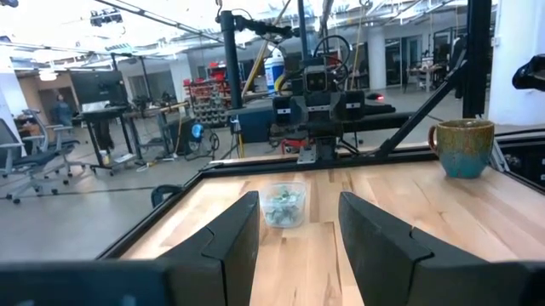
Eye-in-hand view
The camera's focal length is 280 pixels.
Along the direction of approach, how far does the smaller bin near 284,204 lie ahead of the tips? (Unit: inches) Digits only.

11.0

